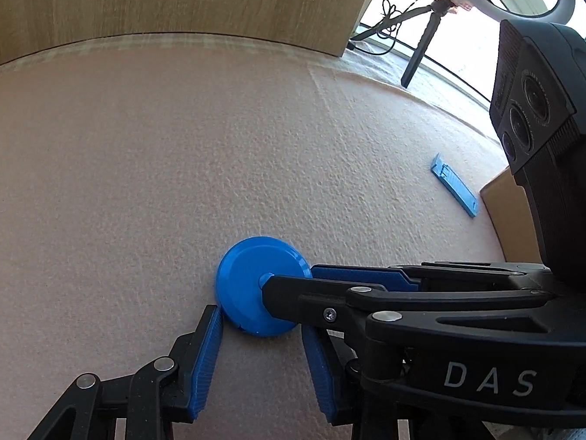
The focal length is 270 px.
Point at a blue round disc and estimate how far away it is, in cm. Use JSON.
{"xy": [256, 258], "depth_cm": 12.8}
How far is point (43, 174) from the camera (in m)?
0.128
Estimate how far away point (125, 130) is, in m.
0.157
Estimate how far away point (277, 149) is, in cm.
18.1
